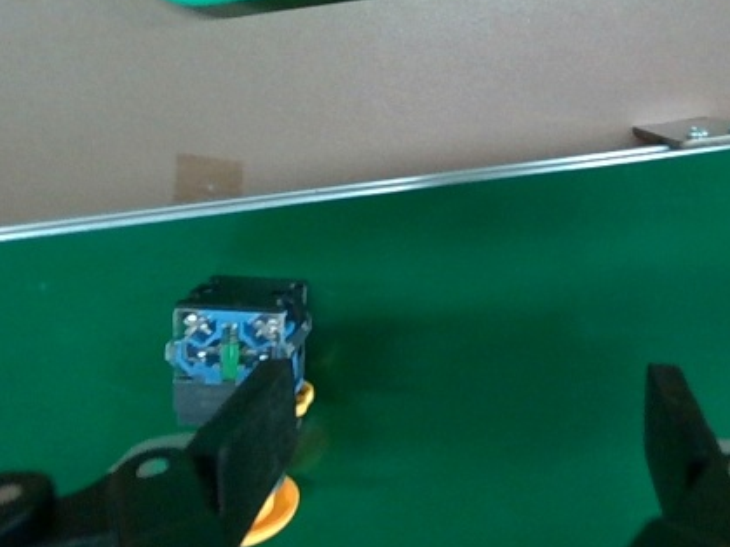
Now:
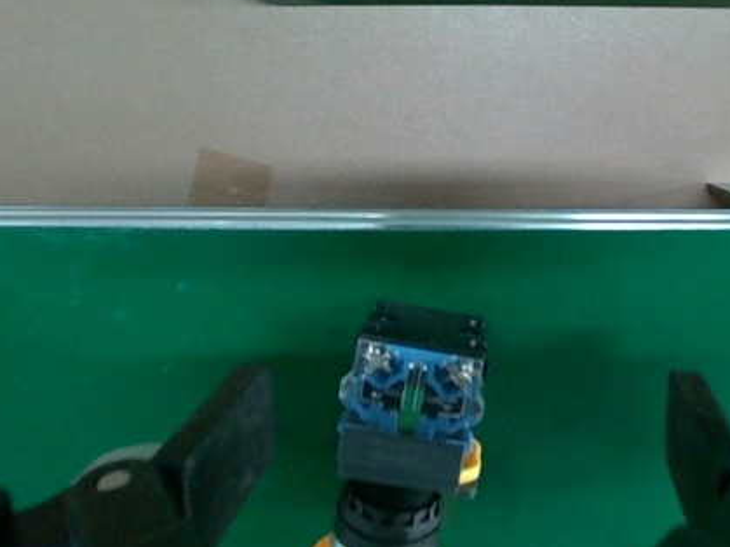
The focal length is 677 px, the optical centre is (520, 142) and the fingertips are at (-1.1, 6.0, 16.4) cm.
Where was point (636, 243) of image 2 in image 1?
[548, 184]
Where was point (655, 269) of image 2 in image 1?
[568, 205]
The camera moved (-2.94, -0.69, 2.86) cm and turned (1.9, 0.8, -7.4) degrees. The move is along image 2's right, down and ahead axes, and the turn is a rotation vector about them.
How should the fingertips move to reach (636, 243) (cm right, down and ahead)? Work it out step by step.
Match in image 1: (548, 184)
Lens distortion: small
With the camera's turn undone = (548, 184) rotated by (-1.9, -0.8, 7.4) degrees = (532, 209)
Shift in x = 532 − 636 = -104 px
Pixels from centre = 532 − 520 = 12 px
Depth = (focal length × move right − pixels from centre × move ahead) ÷ shift = (677 × (-2.94) − 12 × 2.86) ÷ (-104) = (-1990.38 − 34.32) ÷ (-104) = -2024.7 ÷ (-104) = 19.5 cm
Right of the camera = (x − centre x) × depth ÷ focal length = (636 − 520) × 19.5 ÷ 677 = 3.3 cm
Down from the camera = (y − centre y) × depth ÷ focal length = (243 − 142) × 19.5 ÷ 677 = 2.9 cm
From the fingertips = (right, down, depth) − fingertips = (3.3, 2.9, 19.5) − (-1.1, 6.0, 16.4) = (4.4, -3.1, 3.1) cm
Between the fingers? no
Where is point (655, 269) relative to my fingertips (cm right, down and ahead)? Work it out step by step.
Match in image 1: (568, 205)
Lens distortion: small
With the camera's turn undone = (568, 205) rotated by (-1.9, -0.8, 7.4) degrees = (549, 233)
Shift in x = 549 − 655 = -106 px
Pixels from centre = 549 − 520 = 29 px
Depth = (focal length × move right − pixels from centre × move ahead) ÷ shift = (677 × (-2.94) − 29 × 2.86) ÷ (-106) = (-1990.38 − 82.94) ÷ (-106) = -2073.32 ÷ (-106) = 19.6 cm
Right of the camera = (x − centre x) × depth ÷ focal length = (655 − 520) × 19.6 ÷ 677 = 3.9 cm
Down from the camera = (y − centre y) × depth ÷ focal length = (269 − 142) × 19.6 ÷ 677 = 3.7 cm
From the fingertips = (right, down, depth) − fingertips = (3.9, 3.7, 19.6) − (-1.1, 6.0, 16.4) = (5.0, -2.3, 3.2) cm
Between the fingers? no
